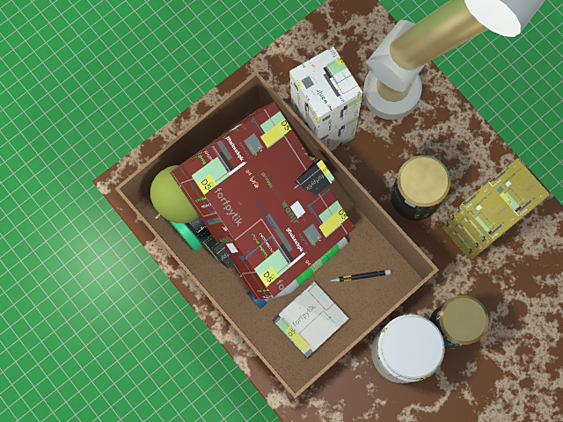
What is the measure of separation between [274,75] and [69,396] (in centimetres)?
98.5

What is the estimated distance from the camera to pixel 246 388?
203.3 cm

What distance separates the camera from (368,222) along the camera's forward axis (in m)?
1.376

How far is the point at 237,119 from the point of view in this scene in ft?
4.619

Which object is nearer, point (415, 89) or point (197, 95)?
point (415, 89)

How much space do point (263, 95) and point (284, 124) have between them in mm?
139

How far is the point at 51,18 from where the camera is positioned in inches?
87.49

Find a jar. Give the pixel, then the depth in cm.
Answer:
[408, 349], 118.8 cm

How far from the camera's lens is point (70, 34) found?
2.213 m

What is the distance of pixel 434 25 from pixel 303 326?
1.584 ft

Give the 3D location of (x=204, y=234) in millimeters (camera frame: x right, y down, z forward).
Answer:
(-107, 33, 1282)

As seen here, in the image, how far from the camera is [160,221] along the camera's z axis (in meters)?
1.385

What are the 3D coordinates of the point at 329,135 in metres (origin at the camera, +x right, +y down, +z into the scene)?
(0.068, -0.107, 1.309)

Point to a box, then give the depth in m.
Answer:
(310, 319), 1.322 m

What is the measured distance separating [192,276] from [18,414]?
3.218 ft

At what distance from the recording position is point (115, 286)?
2.087 meters

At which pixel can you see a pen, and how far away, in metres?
(362, 275), 1.352 metres

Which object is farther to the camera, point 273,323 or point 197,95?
point 197,95

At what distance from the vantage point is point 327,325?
132.0 centimetres

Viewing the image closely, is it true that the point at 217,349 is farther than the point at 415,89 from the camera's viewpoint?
Yes
